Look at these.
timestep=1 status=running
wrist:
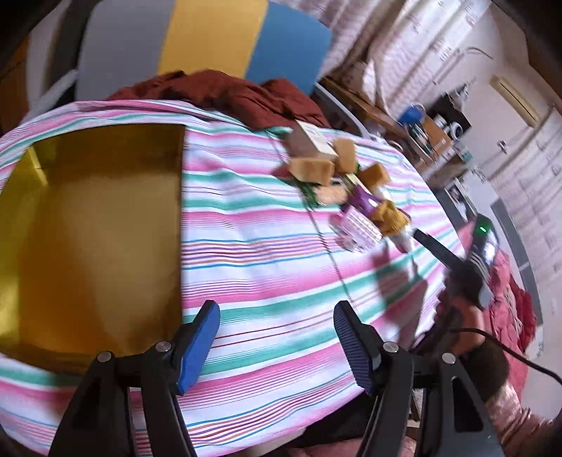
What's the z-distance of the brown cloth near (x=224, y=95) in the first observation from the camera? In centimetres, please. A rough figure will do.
~33 centimeters.
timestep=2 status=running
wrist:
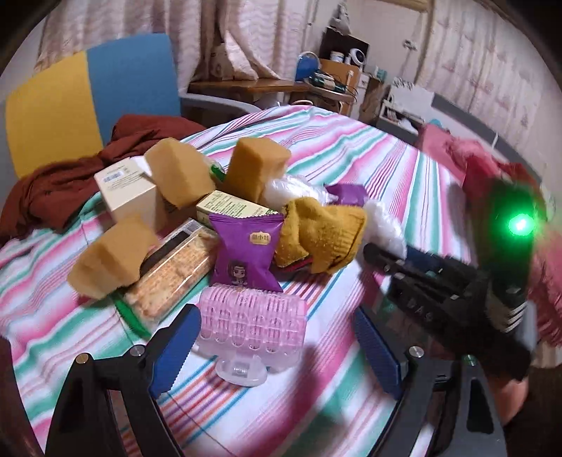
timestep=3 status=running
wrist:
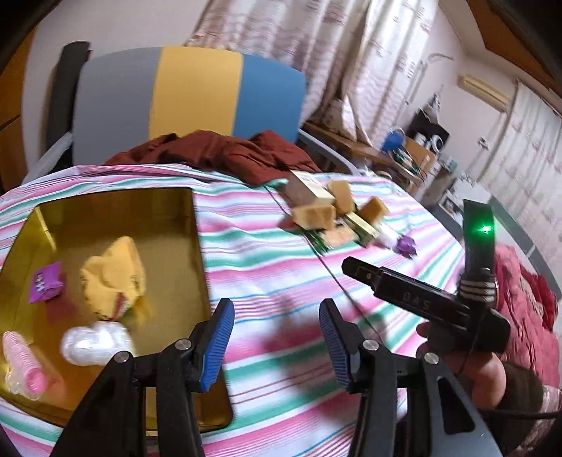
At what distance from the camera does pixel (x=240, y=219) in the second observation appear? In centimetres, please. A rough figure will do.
~16 centimeters.
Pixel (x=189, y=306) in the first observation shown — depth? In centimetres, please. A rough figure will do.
~18 centimeters.
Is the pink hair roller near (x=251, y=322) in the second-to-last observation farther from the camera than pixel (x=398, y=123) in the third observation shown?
Nope.
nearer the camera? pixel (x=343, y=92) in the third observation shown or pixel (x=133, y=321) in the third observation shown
Pixel (x=133, y=321) in the third observation shown.
